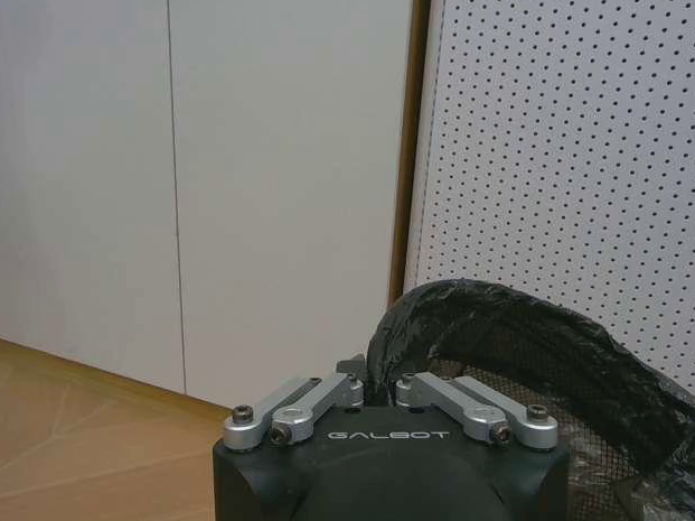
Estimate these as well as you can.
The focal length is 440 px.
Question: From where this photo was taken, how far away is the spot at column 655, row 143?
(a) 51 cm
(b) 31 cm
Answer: (a)

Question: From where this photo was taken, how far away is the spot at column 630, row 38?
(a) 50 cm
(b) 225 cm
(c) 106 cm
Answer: (a)

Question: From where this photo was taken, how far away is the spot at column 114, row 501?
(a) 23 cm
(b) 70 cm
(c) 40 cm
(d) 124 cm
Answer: (b)

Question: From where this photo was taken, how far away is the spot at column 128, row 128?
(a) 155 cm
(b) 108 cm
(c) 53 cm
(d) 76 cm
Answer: (d)

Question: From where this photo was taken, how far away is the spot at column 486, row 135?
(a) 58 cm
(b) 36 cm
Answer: (a)

